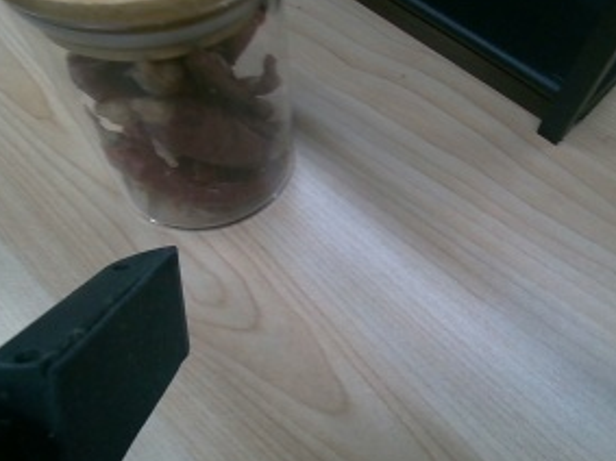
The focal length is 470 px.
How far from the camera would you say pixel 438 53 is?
0.21 meters

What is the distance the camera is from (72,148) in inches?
7.30

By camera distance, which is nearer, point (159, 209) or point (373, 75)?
point (159, 209)

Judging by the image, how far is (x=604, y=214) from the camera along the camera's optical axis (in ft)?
0.54

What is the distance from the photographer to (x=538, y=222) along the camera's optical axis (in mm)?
164

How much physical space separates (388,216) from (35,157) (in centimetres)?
13.0

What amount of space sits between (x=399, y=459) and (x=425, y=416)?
1.4 cm

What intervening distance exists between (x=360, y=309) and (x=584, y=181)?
10.4cm

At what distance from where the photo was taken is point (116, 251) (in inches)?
6.40

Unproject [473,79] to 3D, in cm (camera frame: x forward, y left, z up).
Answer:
(20.3, -7.4, 6.7)

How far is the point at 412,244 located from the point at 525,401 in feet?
0.20

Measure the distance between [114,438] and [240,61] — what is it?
87mm

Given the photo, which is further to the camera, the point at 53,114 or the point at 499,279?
the point at 53,114

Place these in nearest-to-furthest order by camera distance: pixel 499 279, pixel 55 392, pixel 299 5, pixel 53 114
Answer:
pixel 55 392 < pixel 499 279 < pixel 53 114 < pixel 299 5

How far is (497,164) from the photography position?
0.18 metres

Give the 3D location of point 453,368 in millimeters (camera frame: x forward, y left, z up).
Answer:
(139, -44, -42)

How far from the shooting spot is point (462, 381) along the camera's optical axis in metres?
0.14

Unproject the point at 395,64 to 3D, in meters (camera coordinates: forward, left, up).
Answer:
(0.208, -0.039, 0.074)

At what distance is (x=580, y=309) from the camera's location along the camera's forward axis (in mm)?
147

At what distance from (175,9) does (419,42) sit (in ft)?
0.49

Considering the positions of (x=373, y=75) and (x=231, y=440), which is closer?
(x=231, y=440)

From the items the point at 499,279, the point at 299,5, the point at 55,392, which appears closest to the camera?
the point at 55,392

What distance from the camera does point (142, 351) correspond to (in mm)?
75
